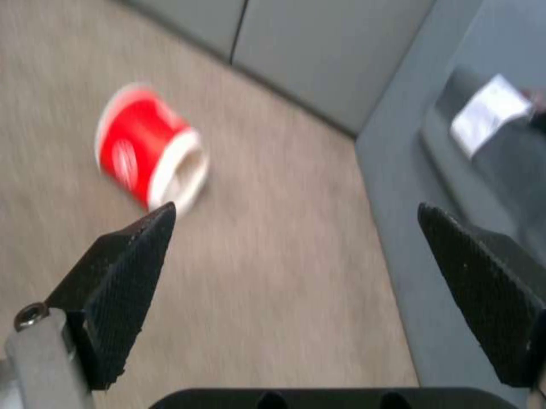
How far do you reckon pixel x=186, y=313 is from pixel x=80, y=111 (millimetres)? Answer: 316
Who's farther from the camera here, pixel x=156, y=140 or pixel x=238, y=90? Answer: pixel x=238, y=90
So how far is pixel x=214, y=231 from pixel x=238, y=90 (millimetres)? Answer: 381
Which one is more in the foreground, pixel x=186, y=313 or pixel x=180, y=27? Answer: pixel x=186, y=313
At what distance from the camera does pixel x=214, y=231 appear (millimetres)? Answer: 433
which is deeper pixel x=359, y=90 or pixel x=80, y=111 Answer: pixel x=359, y=90
